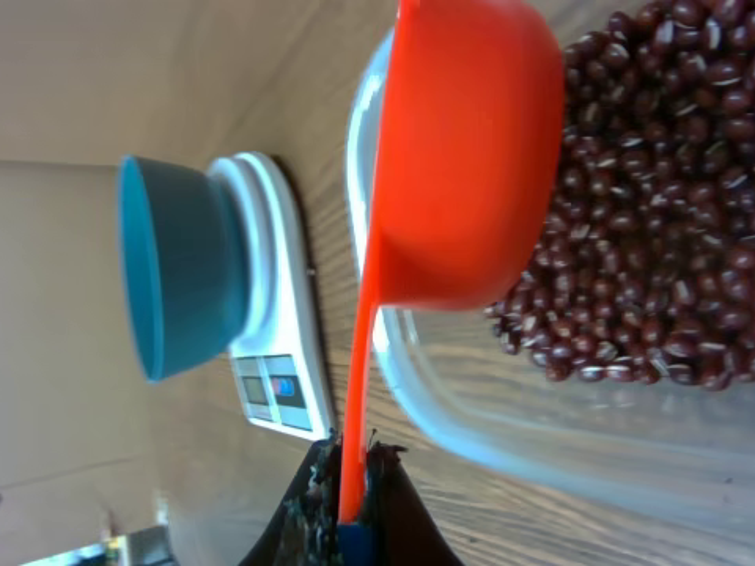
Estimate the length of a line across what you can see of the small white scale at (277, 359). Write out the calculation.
Physical size ~ 21.3 cm
Edges: (245, 154), (289, 433)
Size in pixels = sqrt((289 - 245)**2 + (433 - 154)**2) = 282 px
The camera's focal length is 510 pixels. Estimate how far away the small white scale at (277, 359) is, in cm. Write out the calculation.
Depth = focal length * physical size / size in pixels = 510 * 21.3 / 282 = 38.5 cm
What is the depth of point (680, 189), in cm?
12.6
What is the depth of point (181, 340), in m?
0.328
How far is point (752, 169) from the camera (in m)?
0.114
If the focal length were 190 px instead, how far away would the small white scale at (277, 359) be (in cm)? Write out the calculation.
Depth = focal length * physical size / size in pixels = 190 * 21.3 / 282 = 14.4 cm
